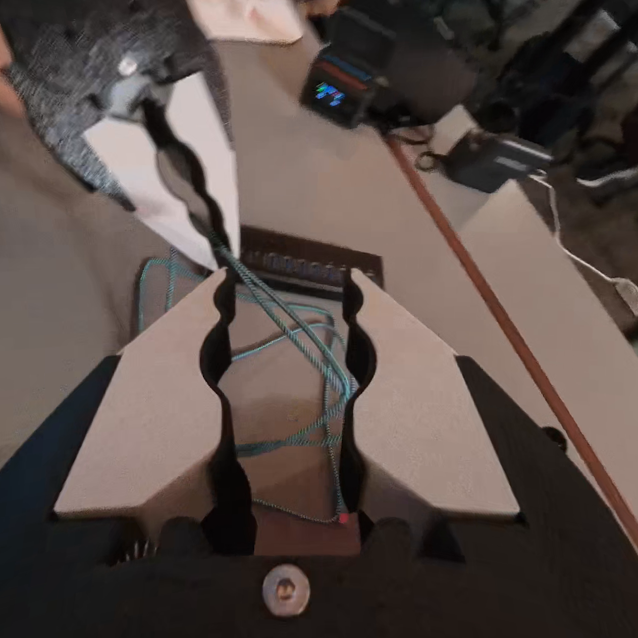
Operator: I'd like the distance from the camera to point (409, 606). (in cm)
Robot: It's 5.0 centimetres away.
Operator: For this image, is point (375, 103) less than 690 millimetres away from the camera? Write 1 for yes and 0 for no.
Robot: 1
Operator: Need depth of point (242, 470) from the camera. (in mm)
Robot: About 300 millimetres.
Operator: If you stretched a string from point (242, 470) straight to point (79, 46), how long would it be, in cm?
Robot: My estimate is 26.9 centimetres.
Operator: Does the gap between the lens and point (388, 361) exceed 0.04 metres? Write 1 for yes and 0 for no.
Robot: 1
